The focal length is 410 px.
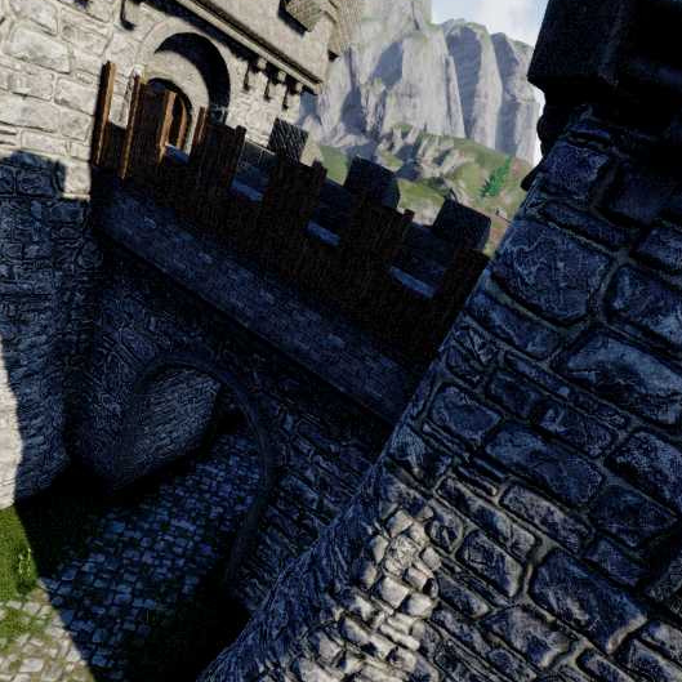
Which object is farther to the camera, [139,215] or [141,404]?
[141,404]

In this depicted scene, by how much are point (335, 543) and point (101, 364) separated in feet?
34.6

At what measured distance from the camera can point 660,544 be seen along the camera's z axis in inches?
154

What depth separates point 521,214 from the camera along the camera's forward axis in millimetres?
4152

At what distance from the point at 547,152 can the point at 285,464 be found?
870cm

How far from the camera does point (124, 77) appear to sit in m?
10.2

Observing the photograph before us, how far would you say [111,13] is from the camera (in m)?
9.35

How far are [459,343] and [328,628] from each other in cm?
455

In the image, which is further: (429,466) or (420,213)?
(420,213)

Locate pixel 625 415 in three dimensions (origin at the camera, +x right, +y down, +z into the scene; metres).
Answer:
(2.78, 0.73, 3.85)

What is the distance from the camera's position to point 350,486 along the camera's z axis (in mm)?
9615

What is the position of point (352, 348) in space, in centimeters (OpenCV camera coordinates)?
(26, 18, 833)

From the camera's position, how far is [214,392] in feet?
53.0

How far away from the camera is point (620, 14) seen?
9.66 ft

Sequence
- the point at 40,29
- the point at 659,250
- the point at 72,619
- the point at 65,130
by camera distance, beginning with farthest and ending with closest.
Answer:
the point at 72,619 → the point at 65,130 → the point at 40,29 → the point at 659,250

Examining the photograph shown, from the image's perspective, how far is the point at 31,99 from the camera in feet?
29.6

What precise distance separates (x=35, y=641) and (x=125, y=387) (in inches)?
254

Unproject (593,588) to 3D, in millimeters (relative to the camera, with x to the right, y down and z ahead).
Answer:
(2762, 2706, 4283)

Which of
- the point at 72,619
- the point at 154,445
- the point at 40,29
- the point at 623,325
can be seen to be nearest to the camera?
the point at 623,325

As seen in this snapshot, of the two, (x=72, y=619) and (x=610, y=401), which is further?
(x=72, y=619)

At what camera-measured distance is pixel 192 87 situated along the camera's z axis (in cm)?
1251

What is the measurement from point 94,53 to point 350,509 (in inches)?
429

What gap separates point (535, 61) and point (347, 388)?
621cm
